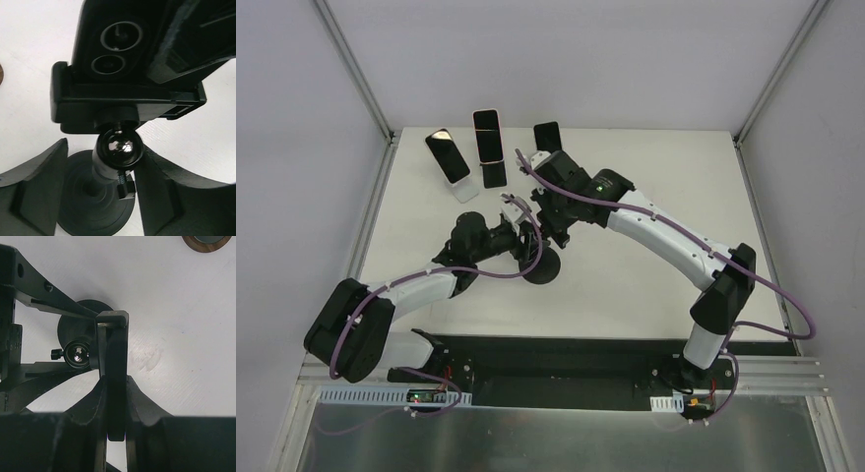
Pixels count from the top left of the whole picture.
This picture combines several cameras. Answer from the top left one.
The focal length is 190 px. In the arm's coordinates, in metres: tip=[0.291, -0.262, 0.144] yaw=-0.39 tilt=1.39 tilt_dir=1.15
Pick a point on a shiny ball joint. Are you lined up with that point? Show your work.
Shiny ball joint: at (119, 144)
Where the gripper would land if it went straight down: (99, 143)
Gap right in the picture ≈ 0.004 m
Gap up in the picture ≈ -0.021 m
Picture right, in the arm's axes = (cos(yaw), sin(yaw)) = (cos(-0.39), sin(-0.39)) = (0.925, -0.380)
Picture up, in the arm's axes = (-sin(yaw), cos(yaw)) = (0.380, 0.925)
Move = gap right × picture right + gap up × picture up = 0.004 × (0.925, -0.380) + (-0.021) × (0.380, 0.925) = (-0.004, -0.021) m
Target = tip + move = (0.291, -0.262) + (-0.004, -0.021) = (0.287, -0.283) m
Distance to move = √((-0.004)² + (-0.021)²) = 0.021 m
Lined up (within 0.02 m)? 0.021 ≥ 0.02, so no
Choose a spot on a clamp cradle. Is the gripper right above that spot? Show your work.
Clamp cradle: at (89, 106)
Where the gripper would land if it went straight down: (99, 143)
Gap right in the picture ≈ -0.012 m
Gap up in the picture ≈ -0.008 m (as if seen from straight overhead; perspective puts the point's pixel above the landing spot)
Picture right, in the arm's axes = (cos(yaw), sin(yaw)) = (cos(-0.39), sin(-0.39)) = (0.925, -0.380)
Picture up, in the arm's axes = (-sin(yaw), cos(yaw)) = (0.380, 0.925)
Move = gap right × picture right + gap up × picture up = -0.012 × (0.925, -0.380) + (-0.008) × (0.380, 0.925) = (-0.014, -0.003) m
Target = tip + move = (0.291, -0.262) + (-0.014, -0.003) = (0.277, -0.265) m
Distance to move = √((-0.014)² + (-0.003)²) = 0.014 m
Lined up (within 0.02 m)? 0.014 < 0.02, so yes
